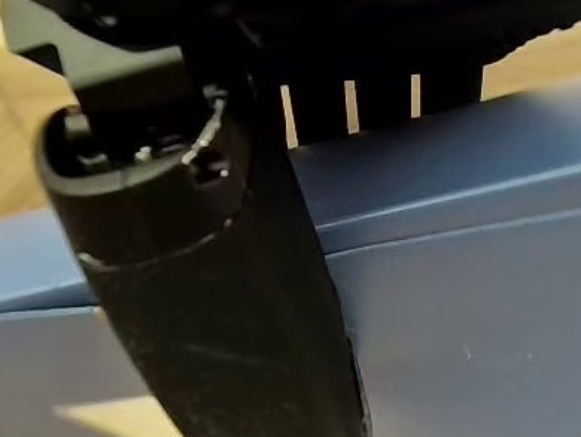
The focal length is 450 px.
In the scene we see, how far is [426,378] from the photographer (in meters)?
0.091

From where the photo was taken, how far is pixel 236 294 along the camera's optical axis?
64 millimetres

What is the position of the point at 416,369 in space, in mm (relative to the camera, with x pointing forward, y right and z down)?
(90, 25, 30)

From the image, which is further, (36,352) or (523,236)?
(36,352)

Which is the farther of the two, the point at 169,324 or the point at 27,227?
the point at 27,227

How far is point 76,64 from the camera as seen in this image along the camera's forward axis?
5.7 cm

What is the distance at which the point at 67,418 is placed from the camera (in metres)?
0.145

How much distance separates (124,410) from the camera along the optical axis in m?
0.140

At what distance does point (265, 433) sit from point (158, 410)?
7.2 cm

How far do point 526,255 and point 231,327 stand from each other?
47 mm

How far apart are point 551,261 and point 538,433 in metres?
0.056

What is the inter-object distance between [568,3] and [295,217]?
1.81 inches

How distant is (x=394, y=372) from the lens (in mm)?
91

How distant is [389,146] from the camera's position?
0.079 m

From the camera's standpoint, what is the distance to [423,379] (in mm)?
92

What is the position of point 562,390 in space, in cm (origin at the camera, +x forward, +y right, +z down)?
(8.9, 5.6, 3.5)

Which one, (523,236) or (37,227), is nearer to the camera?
(523,236)
